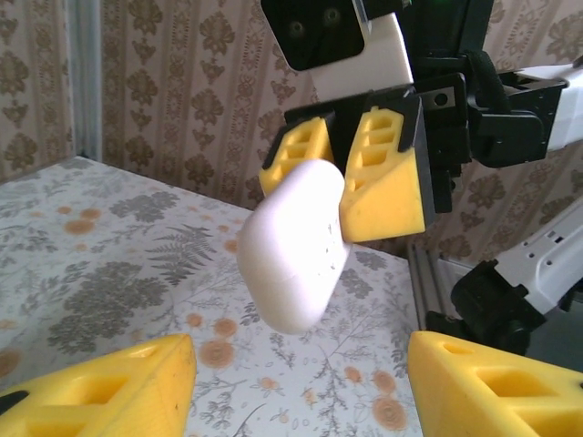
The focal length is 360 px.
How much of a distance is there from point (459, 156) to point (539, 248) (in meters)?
0.28

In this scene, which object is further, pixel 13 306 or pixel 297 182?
pixel 13 306

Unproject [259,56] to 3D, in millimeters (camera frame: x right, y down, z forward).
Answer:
(-65, -296, 644)

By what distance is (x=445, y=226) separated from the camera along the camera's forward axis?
71.1 centimetres

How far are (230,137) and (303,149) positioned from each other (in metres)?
0.59

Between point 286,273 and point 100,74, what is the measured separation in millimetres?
799

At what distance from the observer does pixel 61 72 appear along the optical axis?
26.61 inches

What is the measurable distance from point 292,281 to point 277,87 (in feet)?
2.05

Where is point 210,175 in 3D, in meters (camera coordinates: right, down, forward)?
(-0.181, -0.095, 0.767)

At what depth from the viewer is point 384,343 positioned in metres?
0.48

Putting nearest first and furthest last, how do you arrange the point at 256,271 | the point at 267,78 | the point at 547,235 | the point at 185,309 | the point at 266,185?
the point at 256,271, the point at 266,185, the point at 547,235, the point at 185,309, the point at 267,78

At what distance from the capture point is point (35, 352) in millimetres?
349

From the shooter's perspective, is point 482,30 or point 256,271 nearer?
point 256,271

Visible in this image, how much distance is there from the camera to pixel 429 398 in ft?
0.25

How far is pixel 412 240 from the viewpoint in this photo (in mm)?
739

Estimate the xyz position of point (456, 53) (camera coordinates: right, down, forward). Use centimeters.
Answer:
(10.8, -11.0, 23.3)

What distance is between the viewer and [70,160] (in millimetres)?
707

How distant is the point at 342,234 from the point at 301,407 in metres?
0.31

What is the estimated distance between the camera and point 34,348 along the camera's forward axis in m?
0.35

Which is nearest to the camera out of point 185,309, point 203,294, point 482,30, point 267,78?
point 482,30

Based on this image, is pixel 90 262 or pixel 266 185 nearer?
pixel 266 185

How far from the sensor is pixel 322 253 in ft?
0.35

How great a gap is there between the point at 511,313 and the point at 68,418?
421 millimetres
